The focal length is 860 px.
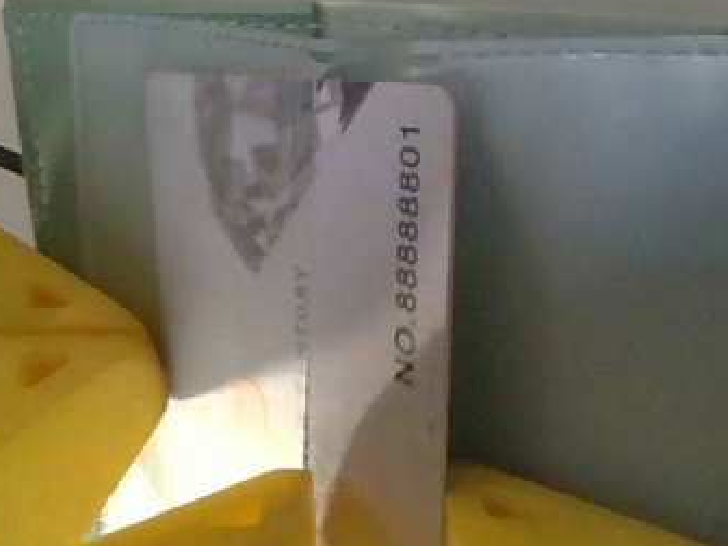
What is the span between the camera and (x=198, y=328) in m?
0.111

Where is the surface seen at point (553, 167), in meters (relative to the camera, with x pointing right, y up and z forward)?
(0.018, 0.010, 0.083)

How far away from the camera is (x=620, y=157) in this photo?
0.079m

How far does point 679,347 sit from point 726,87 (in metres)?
0.024

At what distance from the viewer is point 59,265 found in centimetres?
13.2

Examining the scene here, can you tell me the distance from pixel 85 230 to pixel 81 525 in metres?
0.041

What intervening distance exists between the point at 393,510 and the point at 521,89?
45mm

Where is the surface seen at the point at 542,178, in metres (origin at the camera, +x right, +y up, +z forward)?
(0.018, 0.009, 0.084)

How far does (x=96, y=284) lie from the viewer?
0.416 ft

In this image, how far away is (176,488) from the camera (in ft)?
0.405

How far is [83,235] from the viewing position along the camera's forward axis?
0.411 ft

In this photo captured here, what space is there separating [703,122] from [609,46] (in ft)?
0.037

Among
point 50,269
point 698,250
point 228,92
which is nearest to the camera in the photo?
point 698,250

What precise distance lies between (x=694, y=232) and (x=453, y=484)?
0.033 m

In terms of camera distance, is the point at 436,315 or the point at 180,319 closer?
the point at 436,315

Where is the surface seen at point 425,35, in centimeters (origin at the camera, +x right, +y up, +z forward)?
(0.6, 2.5, 8.8)

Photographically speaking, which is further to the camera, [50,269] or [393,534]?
[50,269]

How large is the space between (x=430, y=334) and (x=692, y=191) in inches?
1.08

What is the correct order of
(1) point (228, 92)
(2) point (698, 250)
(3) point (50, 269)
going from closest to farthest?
(2) point (698, 250) < (1) point (228, 92) < (3) point (50, 269)

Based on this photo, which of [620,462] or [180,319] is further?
[180,319]

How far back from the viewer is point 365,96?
84 mm

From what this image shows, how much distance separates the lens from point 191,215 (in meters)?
0.107

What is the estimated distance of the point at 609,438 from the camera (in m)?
0.084
